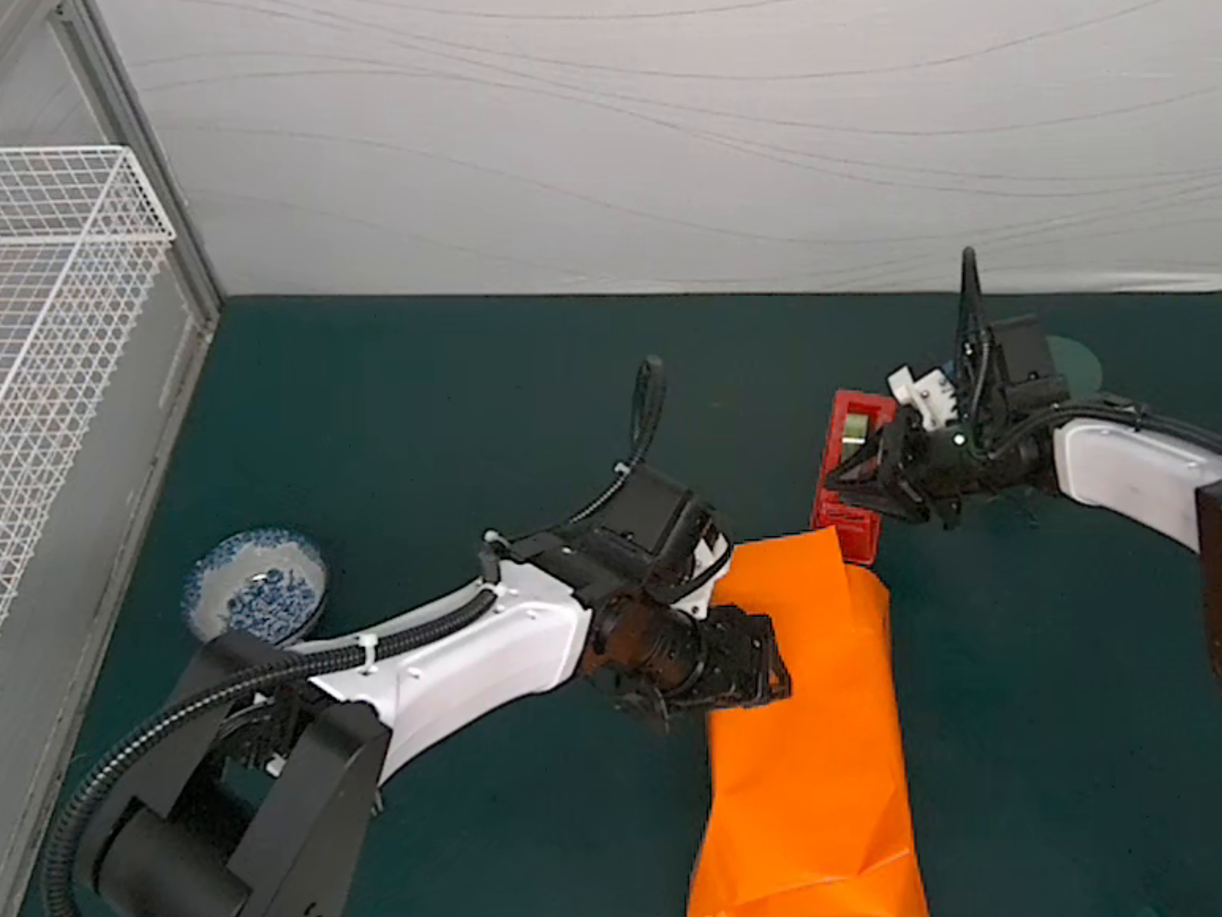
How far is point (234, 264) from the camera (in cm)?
123.9
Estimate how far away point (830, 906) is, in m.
0.780
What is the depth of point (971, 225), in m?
1.216
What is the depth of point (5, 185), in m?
0.794
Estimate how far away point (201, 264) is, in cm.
121.9
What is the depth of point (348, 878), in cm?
48.7
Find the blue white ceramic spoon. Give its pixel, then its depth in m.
(248, 581), 0.995 m
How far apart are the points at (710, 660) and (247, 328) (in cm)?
70.2
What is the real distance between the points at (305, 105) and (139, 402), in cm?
36.3
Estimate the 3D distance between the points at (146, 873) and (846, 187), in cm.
91.1
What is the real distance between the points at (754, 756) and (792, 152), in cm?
59.2
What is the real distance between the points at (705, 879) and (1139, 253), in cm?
80.6
